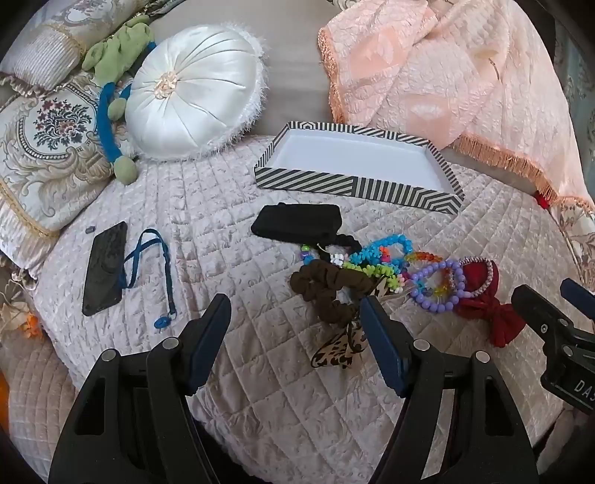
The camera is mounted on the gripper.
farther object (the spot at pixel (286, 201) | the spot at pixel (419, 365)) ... The spot at pixel (286, 201).
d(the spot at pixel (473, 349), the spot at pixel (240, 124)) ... 20.4 in.
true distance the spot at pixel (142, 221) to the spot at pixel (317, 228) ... 11.0 in.
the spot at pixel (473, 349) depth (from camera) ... 6.3 in.
